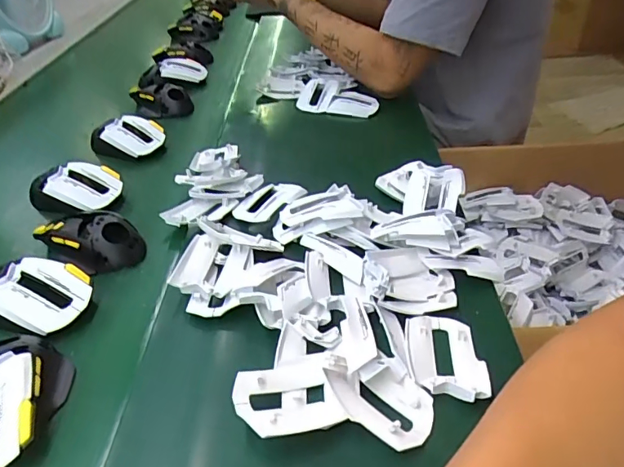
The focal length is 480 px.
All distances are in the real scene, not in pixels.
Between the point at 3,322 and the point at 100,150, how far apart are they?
31.0cm

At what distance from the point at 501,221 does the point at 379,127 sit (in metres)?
0.231

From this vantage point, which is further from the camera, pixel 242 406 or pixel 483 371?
pixel 483 371

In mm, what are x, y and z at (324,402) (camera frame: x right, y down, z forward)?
(9, 120, 342)

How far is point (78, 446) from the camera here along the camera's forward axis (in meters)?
0.331

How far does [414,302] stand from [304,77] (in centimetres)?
53.4

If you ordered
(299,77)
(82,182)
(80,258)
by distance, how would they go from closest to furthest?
(80,258)
(82,182)
(299,77)

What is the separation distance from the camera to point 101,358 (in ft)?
1.297

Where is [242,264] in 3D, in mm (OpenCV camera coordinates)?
(-63, 29, 441)

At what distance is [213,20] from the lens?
1.089 metres

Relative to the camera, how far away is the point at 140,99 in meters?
0.763

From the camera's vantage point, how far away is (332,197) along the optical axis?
0.497 metres

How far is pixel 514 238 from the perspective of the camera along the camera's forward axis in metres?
0.699

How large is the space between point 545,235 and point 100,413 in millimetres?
626

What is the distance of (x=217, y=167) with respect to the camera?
58.2 cm

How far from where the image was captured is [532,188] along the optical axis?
0.787 meters

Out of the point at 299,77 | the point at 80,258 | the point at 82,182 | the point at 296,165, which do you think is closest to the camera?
the point at 80,258

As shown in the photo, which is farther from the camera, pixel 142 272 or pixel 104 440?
pixel 142 272

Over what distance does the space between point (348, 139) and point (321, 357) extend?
1.521 ft

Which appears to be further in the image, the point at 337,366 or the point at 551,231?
the point at 551,231

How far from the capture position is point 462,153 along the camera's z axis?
74.2 cm

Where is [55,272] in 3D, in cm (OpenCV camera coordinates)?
(-22.5, 3.4, 42.6)

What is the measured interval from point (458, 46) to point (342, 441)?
0.576m
